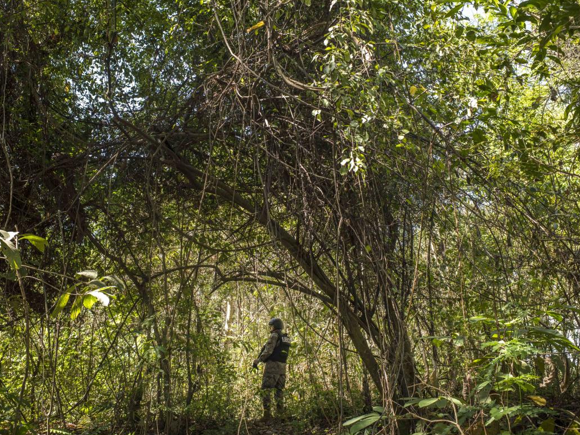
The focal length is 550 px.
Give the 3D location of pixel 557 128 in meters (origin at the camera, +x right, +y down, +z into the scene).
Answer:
(1.85, -0.61, 3.91)

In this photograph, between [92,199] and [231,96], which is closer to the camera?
[231,96]

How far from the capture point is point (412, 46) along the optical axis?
3.40 metres

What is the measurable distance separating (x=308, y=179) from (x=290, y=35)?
921mm

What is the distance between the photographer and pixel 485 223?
3084 mm

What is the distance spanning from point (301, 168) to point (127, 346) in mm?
2137

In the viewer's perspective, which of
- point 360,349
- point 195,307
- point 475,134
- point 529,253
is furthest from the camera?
point 195,307

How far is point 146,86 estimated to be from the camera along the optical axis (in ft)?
15.3

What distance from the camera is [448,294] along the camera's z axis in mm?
4862

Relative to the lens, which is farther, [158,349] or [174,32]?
[174,32]

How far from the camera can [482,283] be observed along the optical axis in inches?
136

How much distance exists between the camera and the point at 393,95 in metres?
3.12

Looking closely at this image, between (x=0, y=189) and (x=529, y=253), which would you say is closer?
(x=529, y=253)

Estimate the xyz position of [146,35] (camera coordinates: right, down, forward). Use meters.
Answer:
(-1.27, -1.62, 4.87)

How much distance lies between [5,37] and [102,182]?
4.30 ft

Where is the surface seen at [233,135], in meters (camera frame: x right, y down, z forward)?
(-0.44, -0.65, 4.34)

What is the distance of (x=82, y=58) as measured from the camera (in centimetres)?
501

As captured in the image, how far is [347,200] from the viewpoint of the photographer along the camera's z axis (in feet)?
12.1

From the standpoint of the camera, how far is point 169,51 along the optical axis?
4.46 m

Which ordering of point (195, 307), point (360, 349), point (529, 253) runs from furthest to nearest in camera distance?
1. point (195, 307)
2. point (360, 349)
3. point (529, 253)

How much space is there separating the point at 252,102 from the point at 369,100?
829 mm

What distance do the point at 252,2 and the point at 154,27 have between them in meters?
1.48

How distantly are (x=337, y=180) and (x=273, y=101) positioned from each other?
0.81 m
